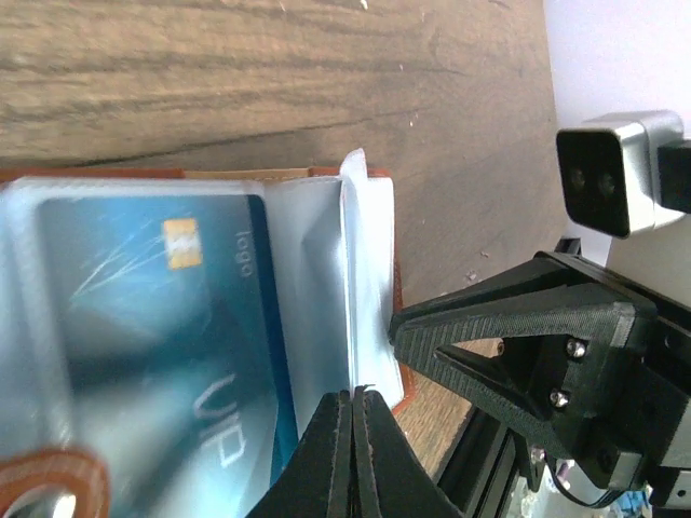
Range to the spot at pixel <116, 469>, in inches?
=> about 3.5 in
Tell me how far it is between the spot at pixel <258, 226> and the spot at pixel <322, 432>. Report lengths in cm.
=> about 6.9 cm
